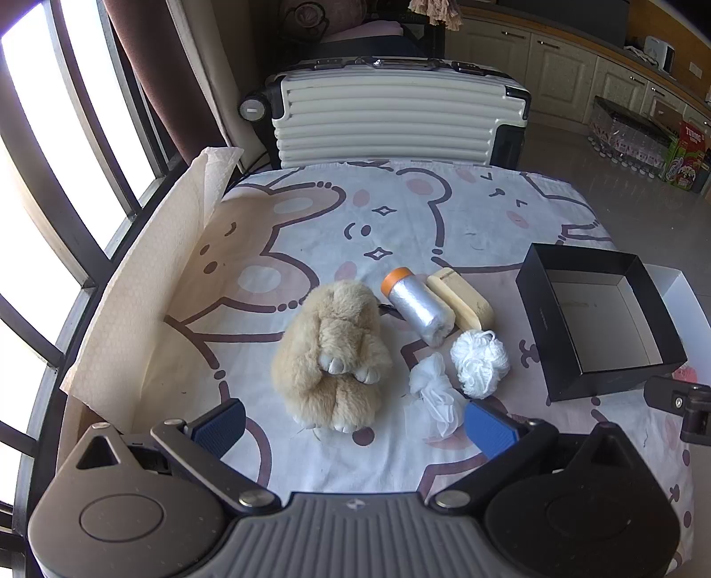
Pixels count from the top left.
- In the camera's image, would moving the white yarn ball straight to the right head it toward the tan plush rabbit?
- no
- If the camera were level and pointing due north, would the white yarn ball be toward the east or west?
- east
